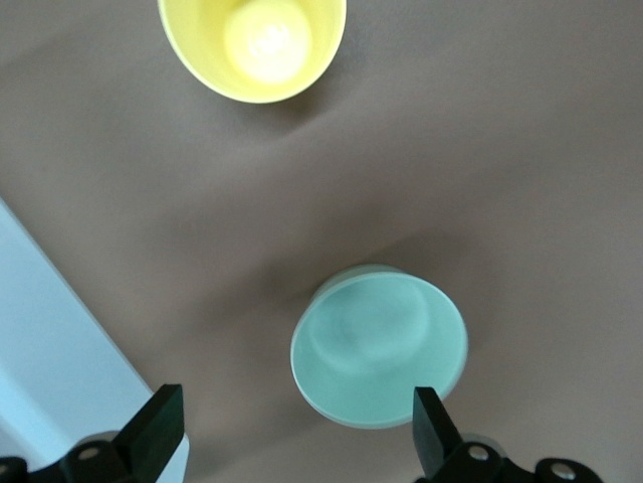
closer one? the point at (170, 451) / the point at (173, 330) the point at (170, 451)
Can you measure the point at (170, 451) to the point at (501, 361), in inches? 11.3 inches
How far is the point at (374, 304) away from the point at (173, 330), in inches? 6.2 inches
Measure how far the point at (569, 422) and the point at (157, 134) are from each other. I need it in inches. 16.9 inches
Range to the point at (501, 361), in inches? 13.1 inches
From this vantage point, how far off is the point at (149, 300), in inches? 11.4 inches
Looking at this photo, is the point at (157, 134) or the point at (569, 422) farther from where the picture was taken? the point at (569, 422)
